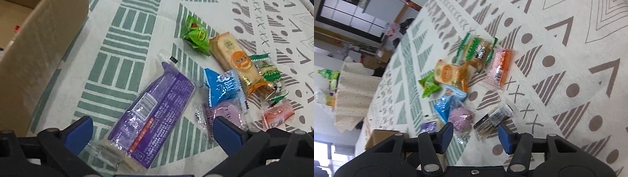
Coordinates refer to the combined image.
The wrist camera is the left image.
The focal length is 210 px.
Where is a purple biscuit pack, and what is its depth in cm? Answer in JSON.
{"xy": [155, 120], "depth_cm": 17.1}
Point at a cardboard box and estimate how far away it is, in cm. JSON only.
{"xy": [49, 38], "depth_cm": 14.1}
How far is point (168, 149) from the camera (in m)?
0.186
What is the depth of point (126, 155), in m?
0.145
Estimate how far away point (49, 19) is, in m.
0.131
